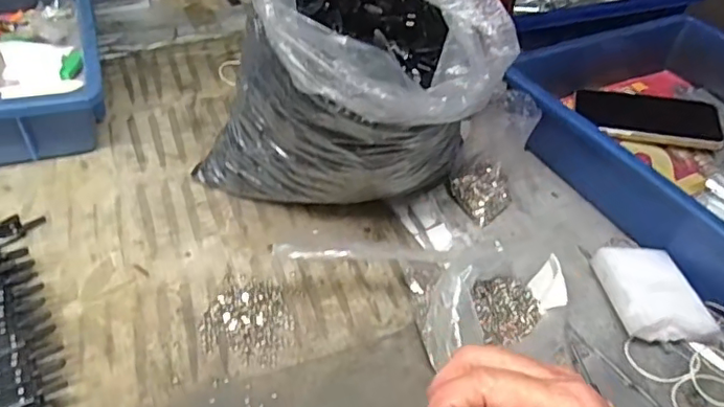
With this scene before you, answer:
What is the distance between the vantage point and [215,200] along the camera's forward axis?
52.6cm

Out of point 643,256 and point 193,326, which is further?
point 643,256

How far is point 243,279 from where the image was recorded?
465 mm

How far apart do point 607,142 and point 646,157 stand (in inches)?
5.24

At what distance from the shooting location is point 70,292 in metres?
0.442

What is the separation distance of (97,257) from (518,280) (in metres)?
0.338

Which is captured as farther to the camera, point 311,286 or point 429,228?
point 429,228

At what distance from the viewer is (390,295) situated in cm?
46.8

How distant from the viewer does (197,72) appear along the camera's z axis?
2.131 ft

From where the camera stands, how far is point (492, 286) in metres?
0.463

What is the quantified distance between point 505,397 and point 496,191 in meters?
0.320

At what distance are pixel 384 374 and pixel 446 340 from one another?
0.055m

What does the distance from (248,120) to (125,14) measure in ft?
1.176

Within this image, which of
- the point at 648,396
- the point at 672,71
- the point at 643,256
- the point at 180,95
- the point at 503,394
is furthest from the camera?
the point at 672,71

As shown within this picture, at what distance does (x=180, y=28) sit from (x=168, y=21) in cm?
1.8

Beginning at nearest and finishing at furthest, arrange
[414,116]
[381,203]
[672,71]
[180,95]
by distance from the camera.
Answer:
[414,116] → [381,203] → [180,95] → [672,71]

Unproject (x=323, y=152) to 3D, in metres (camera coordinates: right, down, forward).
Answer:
(-0.028, -0.038, 0.429)

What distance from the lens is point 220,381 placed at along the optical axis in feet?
1.325

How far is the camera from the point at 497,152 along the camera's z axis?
21.09 inches

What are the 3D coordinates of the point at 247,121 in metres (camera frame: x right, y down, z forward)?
(-0.091, -0.064, 0.460)

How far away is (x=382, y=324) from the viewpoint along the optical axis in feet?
1.473

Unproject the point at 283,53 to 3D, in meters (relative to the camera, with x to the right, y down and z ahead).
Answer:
(-0.051, -0.096, 0.373)

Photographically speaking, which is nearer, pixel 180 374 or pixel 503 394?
pixel 503 394
